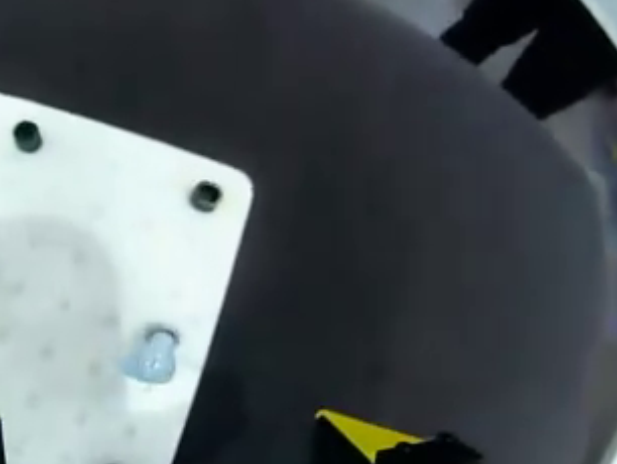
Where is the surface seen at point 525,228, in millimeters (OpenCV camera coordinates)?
(159, -6, 281)

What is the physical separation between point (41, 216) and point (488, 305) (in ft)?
0.805

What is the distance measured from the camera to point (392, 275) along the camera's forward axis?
21.7 centimetres

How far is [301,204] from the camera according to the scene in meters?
0.202

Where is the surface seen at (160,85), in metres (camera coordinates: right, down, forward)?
(-0.066, -0.071, 0.187)

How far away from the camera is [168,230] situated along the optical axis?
0.165m

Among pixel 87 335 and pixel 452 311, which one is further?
pixel 452 311

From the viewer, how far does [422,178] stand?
0.243 metres

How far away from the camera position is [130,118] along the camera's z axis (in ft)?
0.577

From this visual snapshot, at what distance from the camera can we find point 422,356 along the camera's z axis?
21.5 cm

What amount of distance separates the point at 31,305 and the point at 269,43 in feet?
0.591

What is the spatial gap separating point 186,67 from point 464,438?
9.86 inches

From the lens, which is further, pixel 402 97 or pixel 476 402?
pixel 402 97

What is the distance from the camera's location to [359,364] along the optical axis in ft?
0.644

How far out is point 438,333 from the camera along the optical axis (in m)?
0.223

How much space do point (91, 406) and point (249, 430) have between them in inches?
2.62

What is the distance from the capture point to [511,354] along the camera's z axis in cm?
24.9

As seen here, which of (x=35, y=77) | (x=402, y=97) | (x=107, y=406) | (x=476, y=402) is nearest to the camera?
(x=107, y=406)

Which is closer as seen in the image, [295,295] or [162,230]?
[162,230]

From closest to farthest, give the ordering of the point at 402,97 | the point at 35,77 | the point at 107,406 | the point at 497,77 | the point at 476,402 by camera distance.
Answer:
the point at 107,406, the point at 35,77, the point at 476,402, the point at 402,97, the point at 497,77

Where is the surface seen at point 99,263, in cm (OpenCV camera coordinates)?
(-7.9, 1.2, 15.0)

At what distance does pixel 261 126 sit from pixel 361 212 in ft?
0.215

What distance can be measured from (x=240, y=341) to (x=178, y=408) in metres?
0.038
